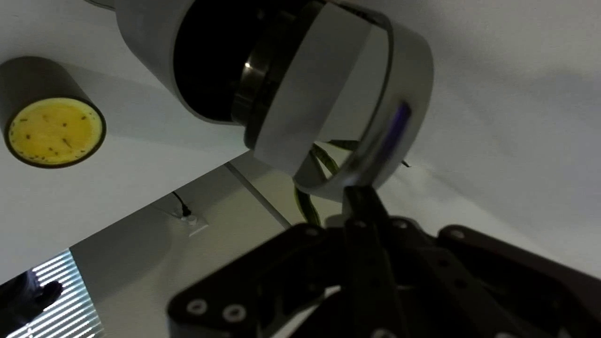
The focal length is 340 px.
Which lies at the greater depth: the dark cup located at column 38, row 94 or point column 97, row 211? point column 97, row 211
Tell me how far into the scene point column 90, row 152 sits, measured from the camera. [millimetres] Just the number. 399
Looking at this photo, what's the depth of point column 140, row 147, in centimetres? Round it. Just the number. 56
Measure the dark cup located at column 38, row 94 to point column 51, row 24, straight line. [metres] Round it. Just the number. 0.10
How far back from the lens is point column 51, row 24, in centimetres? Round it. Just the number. 39
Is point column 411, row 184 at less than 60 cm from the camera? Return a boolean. False
